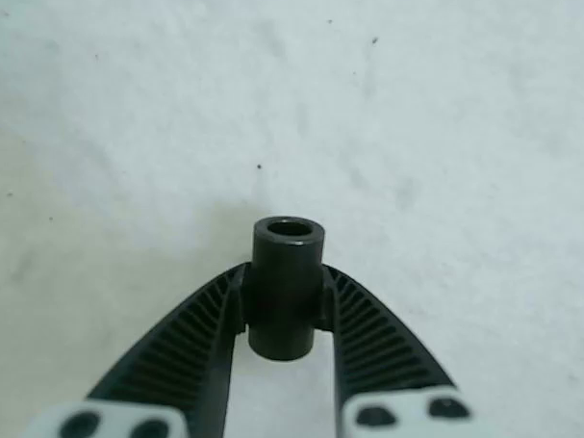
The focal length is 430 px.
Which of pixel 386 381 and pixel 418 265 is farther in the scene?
pixel 418 265

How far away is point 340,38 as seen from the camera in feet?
0.423

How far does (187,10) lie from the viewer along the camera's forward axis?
5.06 inches

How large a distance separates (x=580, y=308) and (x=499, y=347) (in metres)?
0.029

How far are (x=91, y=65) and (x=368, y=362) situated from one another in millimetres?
115

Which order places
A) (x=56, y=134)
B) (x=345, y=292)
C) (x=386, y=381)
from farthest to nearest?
(x=56, y=134), (x=345, y=292), (x=386, y=381)

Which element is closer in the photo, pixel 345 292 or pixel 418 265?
pixel 345 292

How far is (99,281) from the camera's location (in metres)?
0.140

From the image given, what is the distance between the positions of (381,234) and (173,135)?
7.2 centimetres

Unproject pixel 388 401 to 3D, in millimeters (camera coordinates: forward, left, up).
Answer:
(76, -17, -32)

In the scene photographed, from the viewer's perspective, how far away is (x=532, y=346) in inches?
5.61

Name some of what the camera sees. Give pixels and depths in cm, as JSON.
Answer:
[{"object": "sleeve", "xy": [286, 285], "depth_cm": 11.4}]

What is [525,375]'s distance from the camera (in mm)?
144

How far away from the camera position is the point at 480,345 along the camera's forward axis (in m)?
0.143

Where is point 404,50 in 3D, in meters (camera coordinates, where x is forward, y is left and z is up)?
(0.129, -0.034, 0.050)

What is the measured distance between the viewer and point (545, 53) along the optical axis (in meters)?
0.129

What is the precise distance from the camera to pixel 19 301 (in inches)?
5.56
